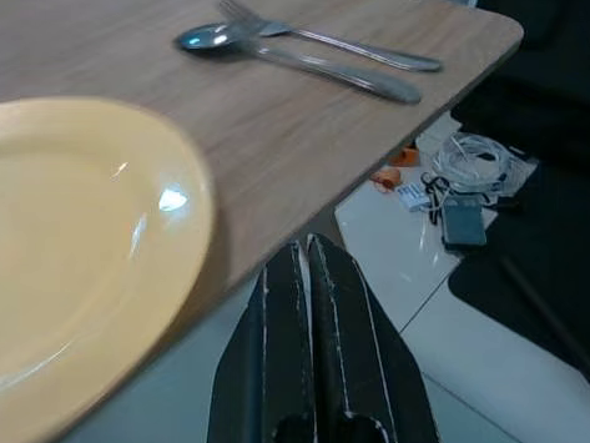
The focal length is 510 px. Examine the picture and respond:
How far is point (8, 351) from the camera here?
19.2 centimetres

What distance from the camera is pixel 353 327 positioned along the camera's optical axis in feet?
0.26

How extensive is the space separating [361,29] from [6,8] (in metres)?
0.34

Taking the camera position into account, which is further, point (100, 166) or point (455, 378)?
point (455, 378)

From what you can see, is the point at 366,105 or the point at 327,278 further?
the point at 366,105

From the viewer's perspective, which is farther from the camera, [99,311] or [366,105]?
[366,105]

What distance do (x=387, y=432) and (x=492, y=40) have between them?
0.35 metres

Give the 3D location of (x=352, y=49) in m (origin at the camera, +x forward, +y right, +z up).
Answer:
(0.354, 0.040, 0.122)

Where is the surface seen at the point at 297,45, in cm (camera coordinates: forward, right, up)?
(36.6, 0.2, 13.0)

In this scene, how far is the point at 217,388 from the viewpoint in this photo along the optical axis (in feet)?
0.25

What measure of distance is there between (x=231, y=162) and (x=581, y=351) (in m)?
0.85

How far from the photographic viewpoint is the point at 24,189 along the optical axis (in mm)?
255

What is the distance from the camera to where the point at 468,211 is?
1111 millimetres

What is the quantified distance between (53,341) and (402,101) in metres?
0.23

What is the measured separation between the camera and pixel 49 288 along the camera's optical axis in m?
0.21

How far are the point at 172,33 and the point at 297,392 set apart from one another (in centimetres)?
37.9

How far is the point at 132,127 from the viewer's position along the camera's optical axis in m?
0.28

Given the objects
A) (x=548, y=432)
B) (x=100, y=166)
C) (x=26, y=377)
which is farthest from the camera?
(x=548, y=432)

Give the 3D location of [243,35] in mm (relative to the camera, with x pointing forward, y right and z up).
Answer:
(373, -38, 140)

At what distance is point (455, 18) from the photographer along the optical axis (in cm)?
38.1

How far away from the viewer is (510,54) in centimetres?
34.8

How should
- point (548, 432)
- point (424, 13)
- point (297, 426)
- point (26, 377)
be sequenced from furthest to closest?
point (548, 432) → point (424, 13) → point (26, 377) → point (297, 426)

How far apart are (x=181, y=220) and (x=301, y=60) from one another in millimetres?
168
